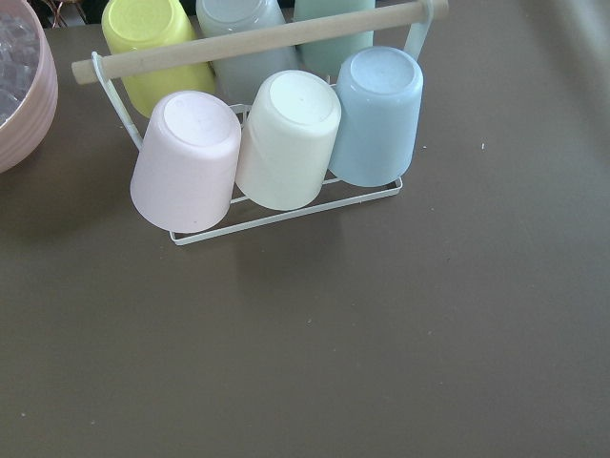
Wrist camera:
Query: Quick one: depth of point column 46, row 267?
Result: roughly 40.7 cm
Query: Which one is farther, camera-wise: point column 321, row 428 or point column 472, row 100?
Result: point column 472, row 100
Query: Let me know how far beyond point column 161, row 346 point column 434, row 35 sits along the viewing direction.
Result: roughly 12.1 cm
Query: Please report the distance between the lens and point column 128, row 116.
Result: roughly 32.6 cm
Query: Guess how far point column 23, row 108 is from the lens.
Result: roughly 35.5 cm
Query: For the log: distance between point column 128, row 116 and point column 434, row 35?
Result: roughly 36.4 cm
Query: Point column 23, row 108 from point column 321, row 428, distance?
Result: roughly 35.9 cm
